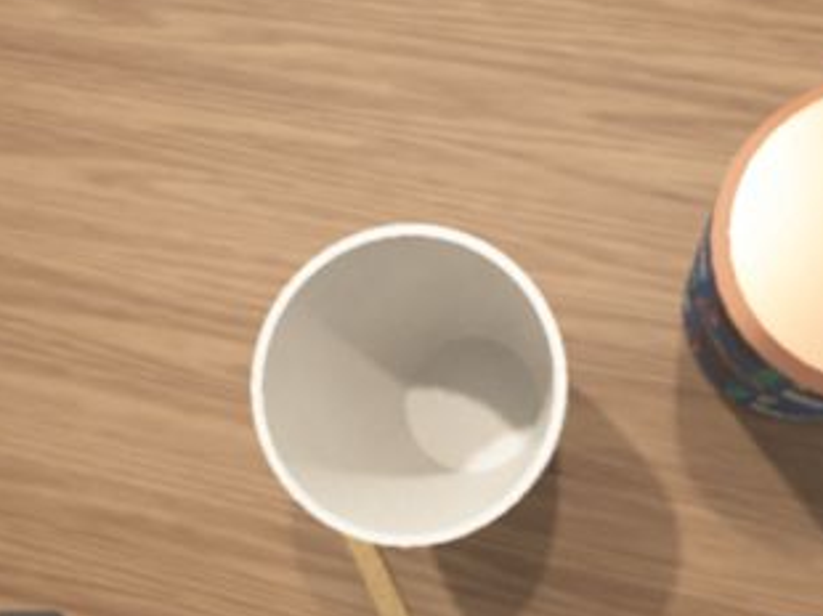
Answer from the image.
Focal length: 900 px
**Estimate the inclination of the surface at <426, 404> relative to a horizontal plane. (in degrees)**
0°.

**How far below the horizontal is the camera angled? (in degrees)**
74°.

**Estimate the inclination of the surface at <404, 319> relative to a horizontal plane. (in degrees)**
79°.

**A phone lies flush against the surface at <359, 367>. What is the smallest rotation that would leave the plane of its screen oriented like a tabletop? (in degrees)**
80°.

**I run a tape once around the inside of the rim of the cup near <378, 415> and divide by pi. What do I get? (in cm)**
7.3 centimeters.

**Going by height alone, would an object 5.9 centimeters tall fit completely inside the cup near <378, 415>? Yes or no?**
Yes.

